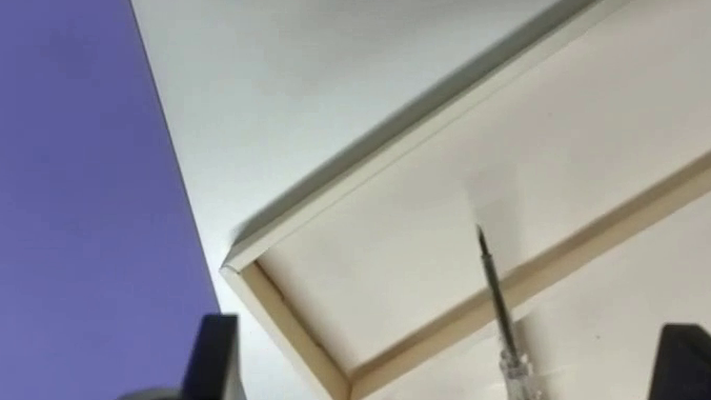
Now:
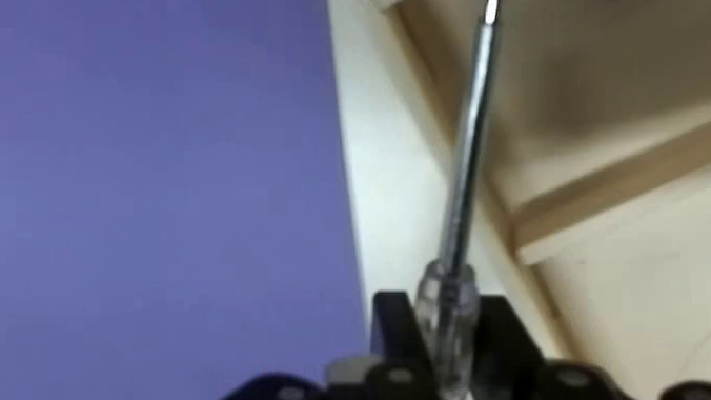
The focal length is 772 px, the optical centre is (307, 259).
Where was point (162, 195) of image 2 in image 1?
[105, 390]
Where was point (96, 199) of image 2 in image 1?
[56, 399]
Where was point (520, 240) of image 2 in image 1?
[352, 397]
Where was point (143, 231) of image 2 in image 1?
out of view
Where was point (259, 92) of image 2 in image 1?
[165, 315]
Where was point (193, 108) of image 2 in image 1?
[120, 330]
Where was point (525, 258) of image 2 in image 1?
out of view
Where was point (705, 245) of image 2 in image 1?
[477, 381]
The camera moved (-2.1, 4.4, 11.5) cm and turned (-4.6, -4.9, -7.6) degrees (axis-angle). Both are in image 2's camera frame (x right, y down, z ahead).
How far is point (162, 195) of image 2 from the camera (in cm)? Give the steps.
Same point in image 1: (105, 390)
Lens distortion: small
With the camera's turn undone = (105, 390) rotated by (4.6, 4.9, 7.6) degrees = (165, 303)
Shift in y = 303 - 195 = 108 px
Pixels from centre = 303 - 259 = 44 px
Depth = (focal length * move down - pixels from centre * move ahead) / shift = (772 * 4.4 - 44 * 11.5) / 108 = (3396.8 - 506) / 108 = 2890.8 / 108 = 26.8 cm
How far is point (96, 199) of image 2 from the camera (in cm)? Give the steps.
Same point in image 1: (56, 399)
Lens distortion: small
With the camera's turn undone = (56, 399) rotated by (4.6, 4.9, 7.6) degrees = (117, 304)
Shift in y = 304 - 199 = 105 px
Pixels from centre = 304 - 259 = 45 px
Depth = (focal length * move down - pixels from centre * move ahead) / shift = (772 * 4.4 - 45 * 11.5) / 105 = (3396.8 - 517.5) / 105 = 2879.3 / 105 = 27.4 cm
